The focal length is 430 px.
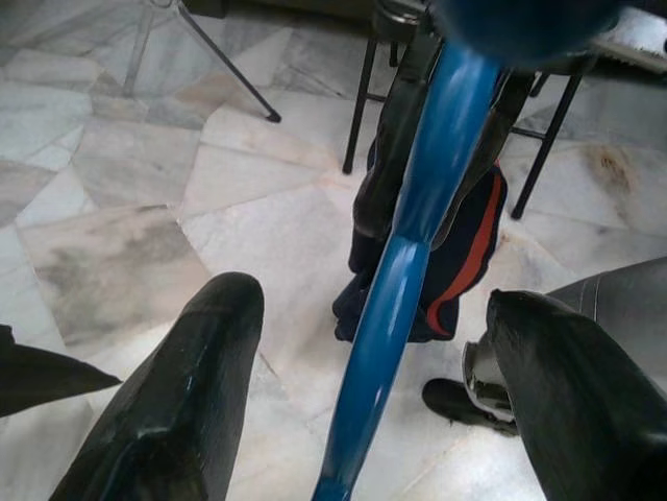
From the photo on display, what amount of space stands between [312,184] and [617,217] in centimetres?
73.8

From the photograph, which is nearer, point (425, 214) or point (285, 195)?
point (425, 214)

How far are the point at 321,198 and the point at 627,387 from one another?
3.270ft

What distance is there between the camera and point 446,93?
0.244ft

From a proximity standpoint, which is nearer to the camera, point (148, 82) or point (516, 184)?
point (516, 184)

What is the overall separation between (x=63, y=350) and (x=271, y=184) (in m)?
0.57

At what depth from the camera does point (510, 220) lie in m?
1.01

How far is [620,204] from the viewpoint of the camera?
103.9 centimetres

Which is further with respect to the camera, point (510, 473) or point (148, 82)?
point (148, 82)

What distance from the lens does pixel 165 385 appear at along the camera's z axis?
0.06 m

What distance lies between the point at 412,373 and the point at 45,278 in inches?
31.99

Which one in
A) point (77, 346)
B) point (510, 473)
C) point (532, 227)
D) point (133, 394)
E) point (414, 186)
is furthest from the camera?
point (532, 227)

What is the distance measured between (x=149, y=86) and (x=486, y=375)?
120.2cm

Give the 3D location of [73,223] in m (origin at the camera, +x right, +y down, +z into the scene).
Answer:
(-0.624, -0.058, 0.996)

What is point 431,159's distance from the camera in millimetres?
79

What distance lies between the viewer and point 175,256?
3.146 ft

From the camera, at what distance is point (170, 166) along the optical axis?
1081mm

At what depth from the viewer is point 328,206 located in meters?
1.03

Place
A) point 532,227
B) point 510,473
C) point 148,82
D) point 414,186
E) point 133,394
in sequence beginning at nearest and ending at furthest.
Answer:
point 133,394, point 414,186, point 510,473, point 532,227, point 148,82

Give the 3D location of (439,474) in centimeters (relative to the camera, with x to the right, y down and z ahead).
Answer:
(17.3, 39.3, 74.2)

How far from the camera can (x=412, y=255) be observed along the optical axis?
3.75 inches

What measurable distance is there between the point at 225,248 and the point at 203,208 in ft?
0.42

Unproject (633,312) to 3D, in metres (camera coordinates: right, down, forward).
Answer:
(0.188, 0.041, 0.273)
